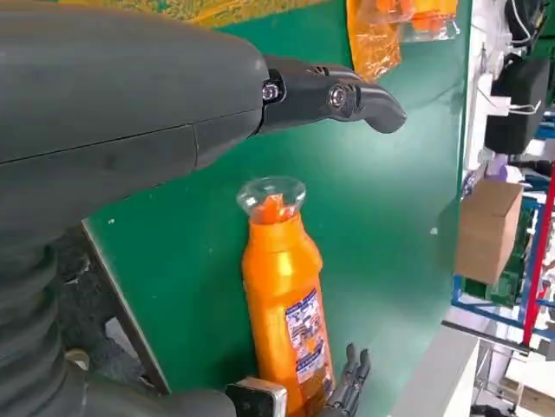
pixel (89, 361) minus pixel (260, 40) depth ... 76.2 cm
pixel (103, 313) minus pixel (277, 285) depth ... 76.4 cm
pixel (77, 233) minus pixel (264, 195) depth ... -6.2 cm
